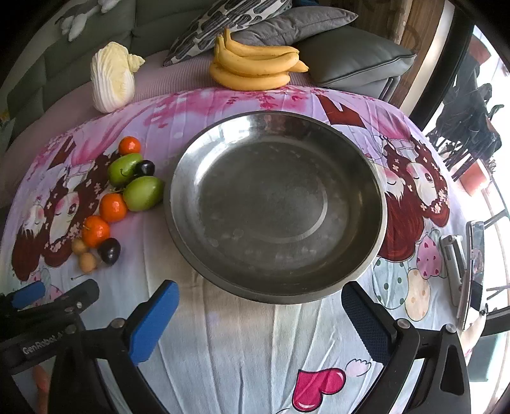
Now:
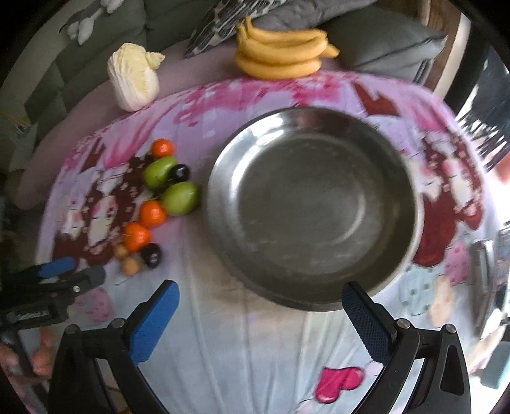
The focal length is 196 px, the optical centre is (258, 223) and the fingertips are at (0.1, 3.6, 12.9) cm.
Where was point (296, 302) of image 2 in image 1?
[262, 294]
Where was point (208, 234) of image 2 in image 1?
[170, 228]
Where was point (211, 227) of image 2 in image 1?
[172, 218]
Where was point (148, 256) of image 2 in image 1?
[106, 251]
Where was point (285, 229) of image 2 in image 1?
[248, 225]
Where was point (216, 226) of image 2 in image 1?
[177, 221]
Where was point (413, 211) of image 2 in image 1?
[379, 209]
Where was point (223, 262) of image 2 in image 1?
[185, 258]
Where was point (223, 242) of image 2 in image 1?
[184, 236]
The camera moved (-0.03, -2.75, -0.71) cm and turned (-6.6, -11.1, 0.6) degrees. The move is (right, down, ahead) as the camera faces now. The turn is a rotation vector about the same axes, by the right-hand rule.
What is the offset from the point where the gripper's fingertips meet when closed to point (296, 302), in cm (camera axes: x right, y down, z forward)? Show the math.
Match in image 1: (262, 294)
Lens distortion: too large to triangulate
Estimated depth ≈ 15.1 cm
Right of the camera ≈ 3.1 cm
Down from the camera ≈ 6.5 cm
Offset = (right, down, depth) − fingertips = (3.1, 6.5, 15.1) − (0.1, 3.6, 12.9) = (3.0, 2.9, 2.2) cm
Between the fingers? no
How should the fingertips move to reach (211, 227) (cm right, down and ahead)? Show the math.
Match in image 1: (172, 218)
Lens distortion: small
Without the rotation = (172, 218) rotated by (6.6, 11.1, -0.6) degrees = (214, 197)
Parallax in y = 197 − 227 = -30 px
Pixels from centre = 197 − 223 = -26 px
Depth = (focal length × move down − pixels from centre × move ahead) ÷ parallax = (196 × (-2.75) − (-26) × (-0.71)) ÷ (-30) = (-539 − 18.46) ÷ (-30) = -557.46 ÷ (-30) = 18.6 cm
Right of the camera = (x − centre x) × depth ÷ focal length = (211 − 258) × 18.6 ÷ 196 = -4.5 cm
Down from the camera = (y − centre y) × depth ÷ focal length = (227 − 223) × 18.6 ÷ 196 = 0.4 cm
Offset = (right, down, depth) − fingertips = (-4.5, 0.4, 18.6) − (0.1, 3.6, 12.9) = (-4.6, -3.2, 5.7) cm
Between the fingers? no
